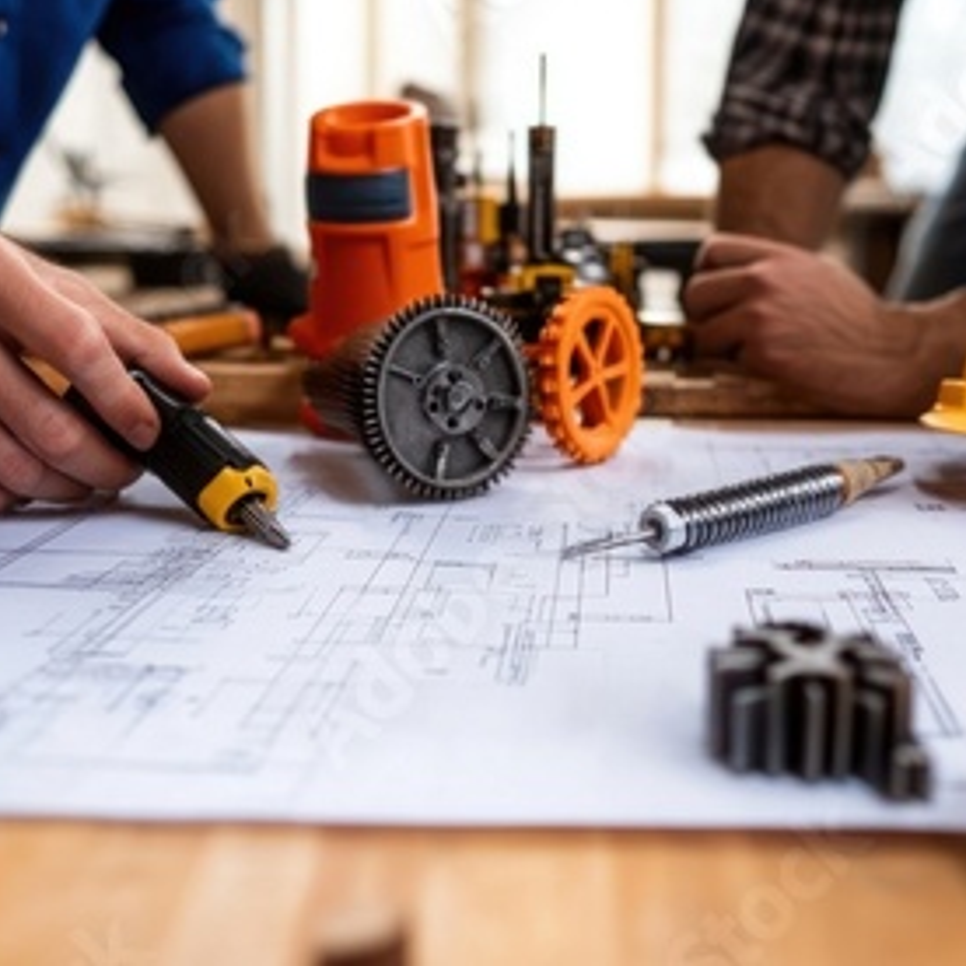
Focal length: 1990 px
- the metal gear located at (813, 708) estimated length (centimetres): 9
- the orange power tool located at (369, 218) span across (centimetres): 8
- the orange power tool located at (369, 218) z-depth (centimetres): 126
